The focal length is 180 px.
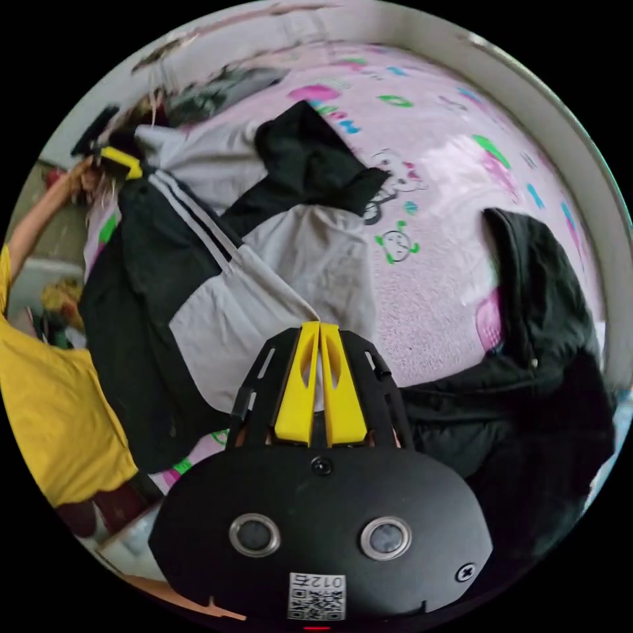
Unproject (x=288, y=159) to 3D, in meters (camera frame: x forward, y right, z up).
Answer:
(0.266, -0.056, 0.309)

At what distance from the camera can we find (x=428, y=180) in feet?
0.947

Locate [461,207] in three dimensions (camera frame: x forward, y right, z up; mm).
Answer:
(285, 318, 257)

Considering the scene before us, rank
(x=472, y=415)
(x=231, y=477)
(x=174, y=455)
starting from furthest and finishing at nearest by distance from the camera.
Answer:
(x=174, y=455) → (x=472, y=415) → (x=231, y=477)

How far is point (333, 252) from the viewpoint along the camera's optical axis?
25.4 cm

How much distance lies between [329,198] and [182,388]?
419 millimetres

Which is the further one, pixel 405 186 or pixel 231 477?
pixel 405 186

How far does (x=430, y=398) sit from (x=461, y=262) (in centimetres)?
26.7

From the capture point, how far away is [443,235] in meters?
0.291

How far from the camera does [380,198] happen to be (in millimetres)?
297

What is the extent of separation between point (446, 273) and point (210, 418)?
51.0 cm

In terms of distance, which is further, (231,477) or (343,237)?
(343,237)

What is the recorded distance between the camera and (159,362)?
0.289 m

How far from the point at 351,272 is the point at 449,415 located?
27.2 centimetres

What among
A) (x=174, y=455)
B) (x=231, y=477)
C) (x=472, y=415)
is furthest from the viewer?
(x=174, y=455)

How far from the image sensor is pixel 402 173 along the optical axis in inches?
11.51

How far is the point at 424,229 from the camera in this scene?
29.3cm

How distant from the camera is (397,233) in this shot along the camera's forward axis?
11.70 inches

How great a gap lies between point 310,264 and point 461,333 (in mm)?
309

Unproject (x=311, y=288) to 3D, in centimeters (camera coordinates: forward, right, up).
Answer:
(27.4, -1.0, 5.3)

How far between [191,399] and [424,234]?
53.9 cm

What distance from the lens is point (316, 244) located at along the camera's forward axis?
0.260 meters
